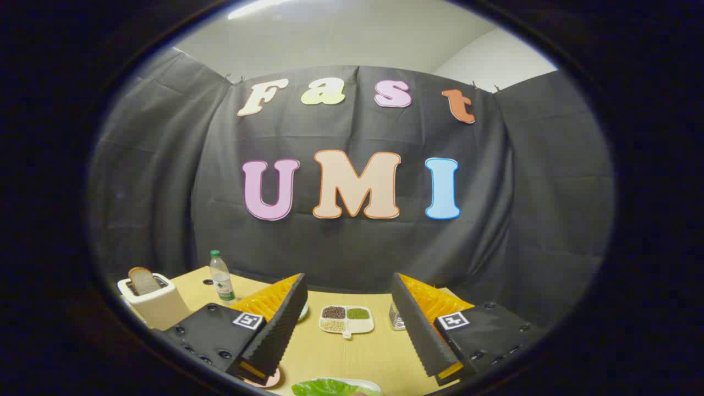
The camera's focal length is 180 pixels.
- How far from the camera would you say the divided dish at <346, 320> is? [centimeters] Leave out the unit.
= 44
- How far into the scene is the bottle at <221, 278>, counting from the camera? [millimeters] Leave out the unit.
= 384
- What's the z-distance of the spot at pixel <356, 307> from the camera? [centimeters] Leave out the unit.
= 52
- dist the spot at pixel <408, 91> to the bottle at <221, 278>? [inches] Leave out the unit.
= 51
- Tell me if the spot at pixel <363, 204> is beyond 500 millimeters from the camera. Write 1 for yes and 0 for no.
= 1
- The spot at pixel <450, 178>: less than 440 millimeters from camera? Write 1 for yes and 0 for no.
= 0
